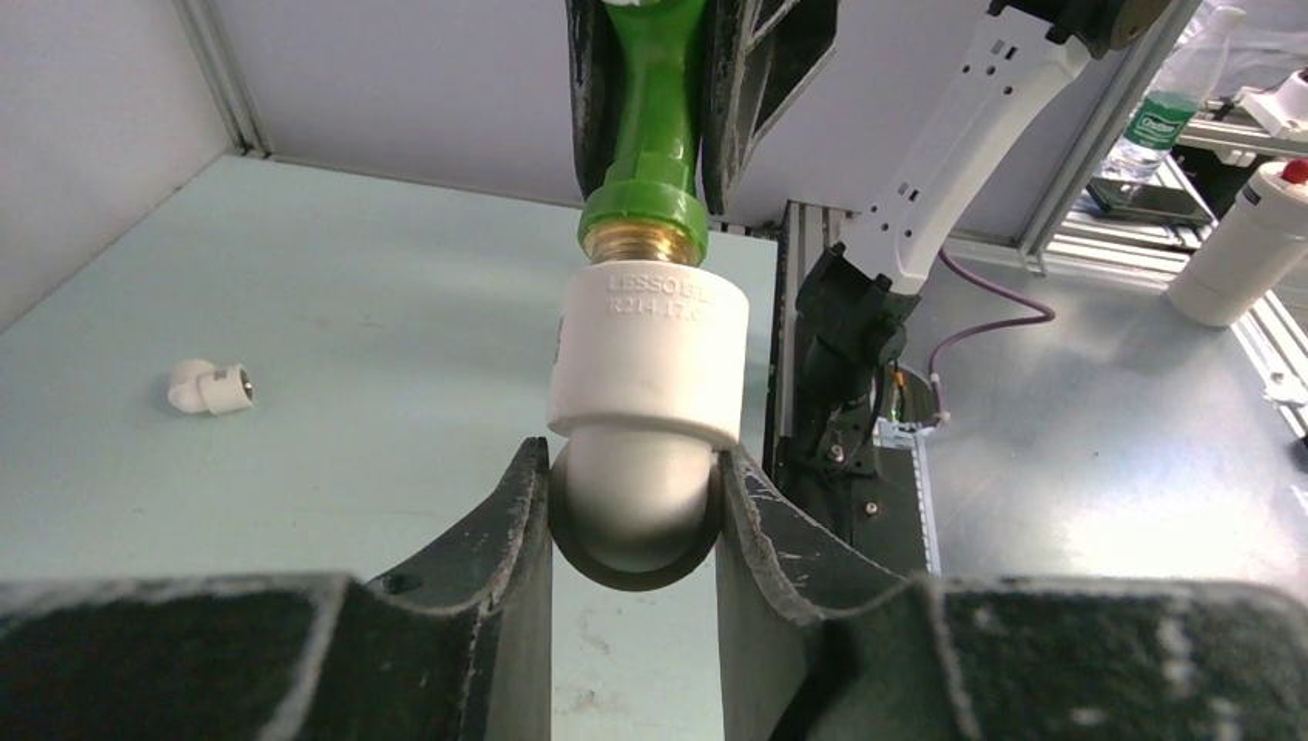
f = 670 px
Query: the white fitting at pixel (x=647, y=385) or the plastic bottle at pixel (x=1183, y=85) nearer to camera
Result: I'd say the white fitting.
